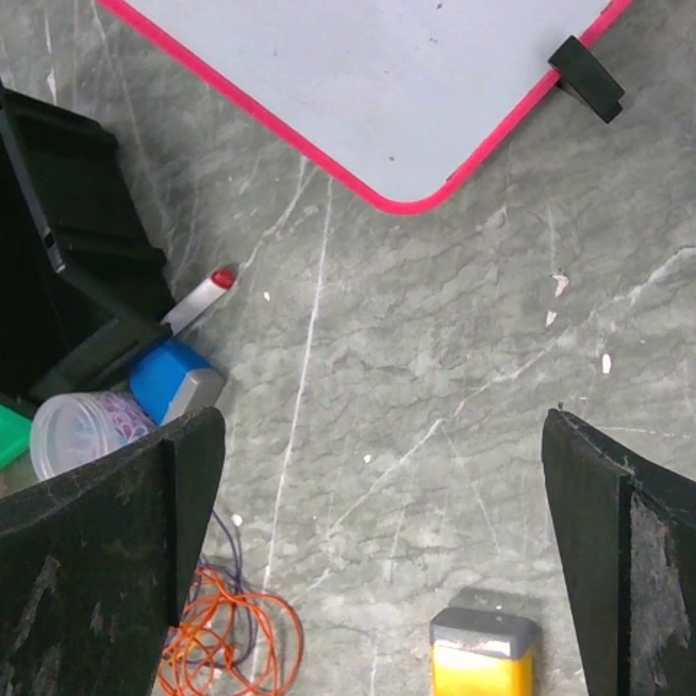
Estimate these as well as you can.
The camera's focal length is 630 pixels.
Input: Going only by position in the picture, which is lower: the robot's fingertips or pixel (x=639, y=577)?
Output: Pixel (x=639, y=577) is lower in the picture.
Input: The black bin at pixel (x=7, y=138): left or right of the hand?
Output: The answer is left.
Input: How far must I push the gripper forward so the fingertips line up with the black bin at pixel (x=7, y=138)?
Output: 22.0 centimetres from the fingertips.
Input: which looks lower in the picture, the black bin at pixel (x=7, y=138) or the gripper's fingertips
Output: In the picture, the gripper's fingertips appear lower than the black bin at pixel (x=7, y=138).
